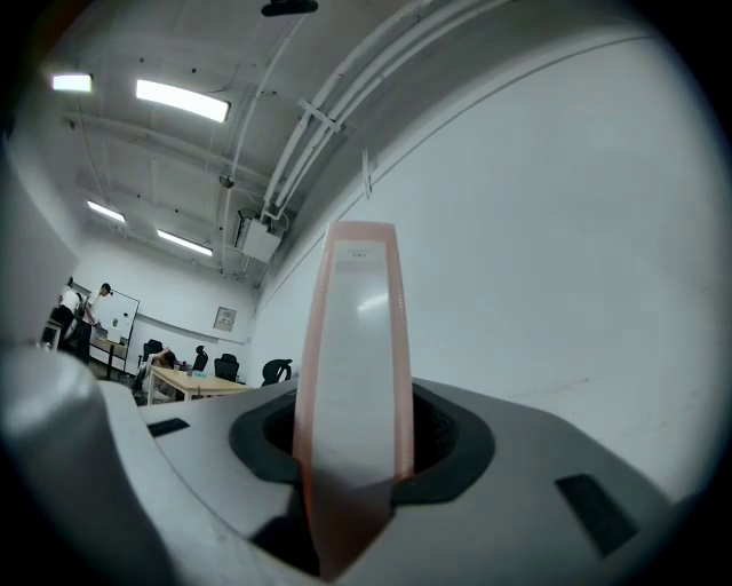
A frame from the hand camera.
Prompt: What's the depth to the point at x=206, y=287 (inches)?
Response: 137.1

Prompt: How far does the camera sit from the point at x=519, y=237 (inches)?
Response: 12.5

Prompt: Measure how far the point at x=206, y=287 and the point at x=491, y=190 are from each other. [inches]
Response: 211.9

Prompt: camera to the point at x=246, y=371 distance pls
[inches]
Response: 143.6

Prompt: The point at x=519, y=237 is how far from the point at x=415, y=321 (inches)?
Response: 13.8

Prompt: Which is farther from the spot the photo was taken from, the point at x=237, y=311 or the point at x=491, y=190?
Response: point at x=237, y=311

Prompt: I'd like the distance from the camera to the point at x=415, y=321. [inches]
Response: 19.4

